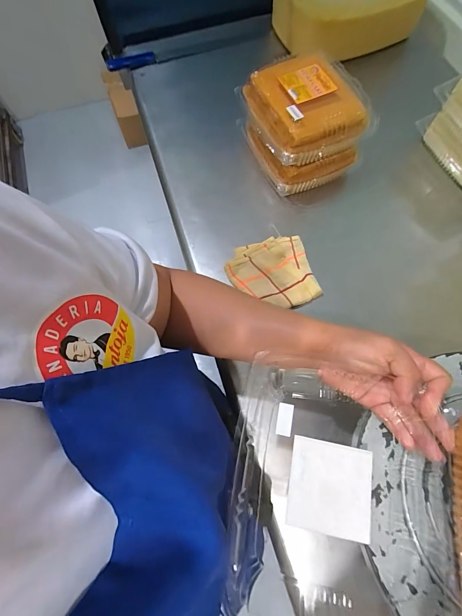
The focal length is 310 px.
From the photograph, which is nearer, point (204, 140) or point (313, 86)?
point (313, 86)

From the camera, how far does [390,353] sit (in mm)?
279

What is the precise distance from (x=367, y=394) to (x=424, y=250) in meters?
0.348

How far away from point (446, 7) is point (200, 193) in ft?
2.365

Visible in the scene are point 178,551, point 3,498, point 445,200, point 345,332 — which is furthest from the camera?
point 445,200

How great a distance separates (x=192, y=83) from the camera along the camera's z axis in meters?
0.715

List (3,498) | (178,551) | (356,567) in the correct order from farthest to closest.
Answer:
(356,567)
(178,551)
(3,498)

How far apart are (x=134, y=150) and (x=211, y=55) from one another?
1.316m

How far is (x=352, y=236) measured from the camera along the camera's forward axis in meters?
0.528

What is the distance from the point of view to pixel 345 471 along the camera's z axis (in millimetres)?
292

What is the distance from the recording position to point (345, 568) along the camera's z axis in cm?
37.5

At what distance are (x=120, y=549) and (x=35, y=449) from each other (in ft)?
0.256

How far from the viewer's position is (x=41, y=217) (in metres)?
0.174

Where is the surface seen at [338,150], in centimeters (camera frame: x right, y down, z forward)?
(18.3, -27.0, 51.8)

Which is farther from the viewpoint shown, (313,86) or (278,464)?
(313,86)

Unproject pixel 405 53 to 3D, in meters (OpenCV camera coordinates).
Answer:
(0.443, -0.646, 0.763)

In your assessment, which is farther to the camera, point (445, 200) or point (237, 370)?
point (445, 200)

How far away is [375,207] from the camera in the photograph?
20.55 inches

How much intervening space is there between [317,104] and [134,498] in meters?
0.557

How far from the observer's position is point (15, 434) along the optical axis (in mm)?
139

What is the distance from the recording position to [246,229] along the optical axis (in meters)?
0.563

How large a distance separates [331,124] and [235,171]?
194mm

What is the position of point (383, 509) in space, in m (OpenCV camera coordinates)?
(0.145, 0.191, 0.295)
